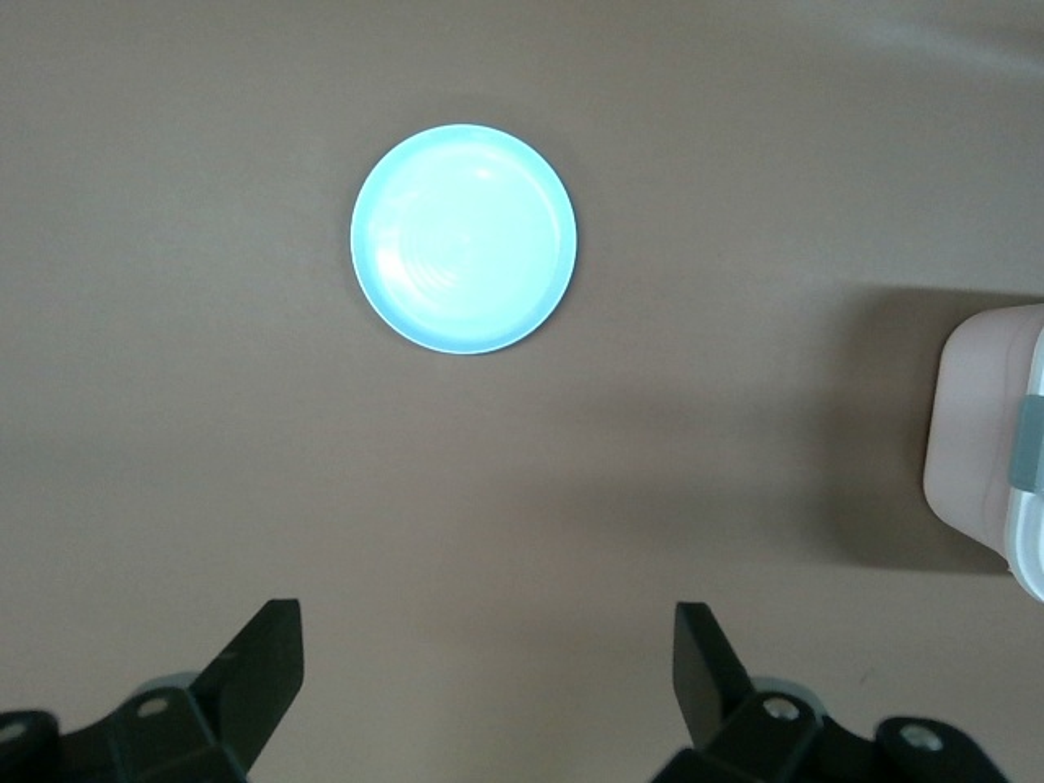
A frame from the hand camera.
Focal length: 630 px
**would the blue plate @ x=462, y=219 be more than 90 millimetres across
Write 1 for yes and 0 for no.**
1

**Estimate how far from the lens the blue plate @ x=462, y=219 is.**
I'd estimate 0.531 metres.

